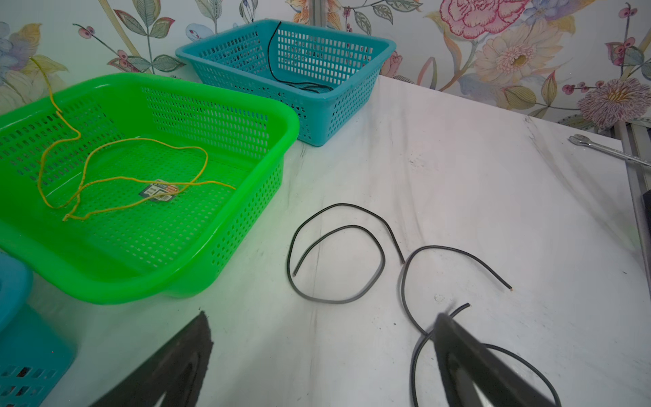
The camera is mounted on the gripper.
- how much do we shift the wrist sideways to center the fingers on the perforated blue basket at [318, 123]
Answer in cm.
= left: 0.6
- Quick check: fingertips to the perforated blue basket at [318, 123], along the approach axis, how far? Answer in cm.
= 29.5
